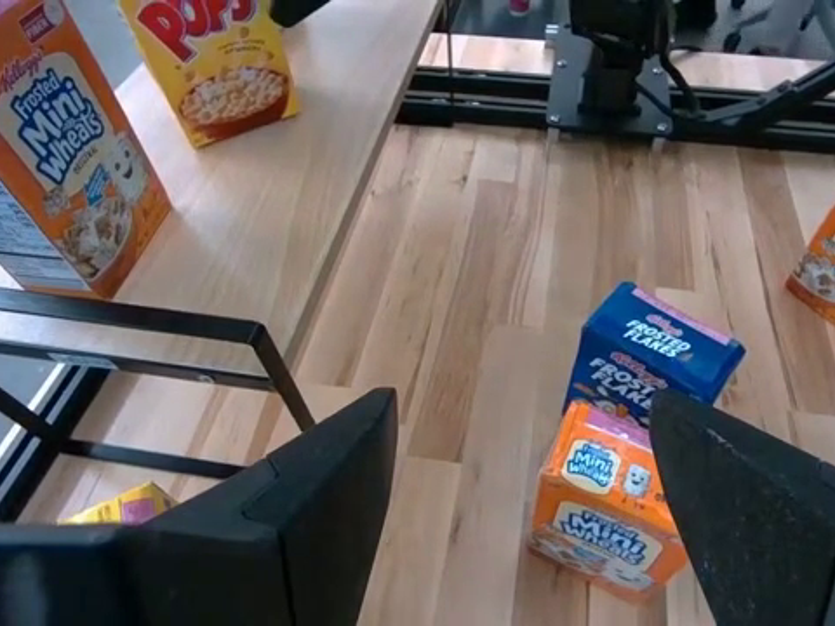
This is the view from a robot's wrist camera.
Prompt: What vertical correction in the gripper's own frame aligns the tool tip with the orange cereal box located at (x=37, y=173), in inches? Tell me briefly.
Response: Shift 1.3 inches up.

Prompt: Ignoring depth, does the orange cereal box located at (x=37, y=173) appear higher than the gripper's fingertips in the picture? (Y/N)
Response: Y.

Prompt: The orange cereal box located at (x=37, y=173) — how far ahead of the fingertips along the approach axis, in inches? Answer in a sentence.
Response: Measured along the approach axis, the fingertips are short of the orange cereal box located at (x=37, y=173) by 5.3 inches.

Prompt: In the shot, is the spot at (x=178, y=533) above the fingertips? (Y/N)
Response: N.

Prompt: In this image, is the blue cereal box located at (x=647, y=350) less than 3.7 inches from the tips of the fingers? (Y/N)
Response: N.

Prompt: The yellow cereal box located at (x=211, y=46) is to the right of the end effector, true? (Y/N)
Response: N.

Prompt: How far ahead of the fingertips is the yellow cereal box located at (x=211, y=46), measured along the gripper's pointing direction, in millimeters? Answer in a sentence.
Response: The along-axis distance from the fingertips to the yellow cereal box located at (x=211, y=46) works out to 248 millimeters.

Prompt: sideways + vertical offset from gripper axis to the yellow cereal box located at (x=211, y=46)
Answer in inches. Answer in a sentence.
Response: It's 6.4 inches left and 3.6 inches up in the gripper's frame.

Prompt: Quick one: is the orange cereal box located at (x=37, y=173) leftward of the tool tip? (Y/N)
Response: Y.

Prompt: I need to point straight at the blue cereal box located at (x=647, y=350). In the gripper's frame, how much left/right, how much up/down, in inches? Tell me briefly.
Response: Shift 2.9 inches right and 2.2 inches down.

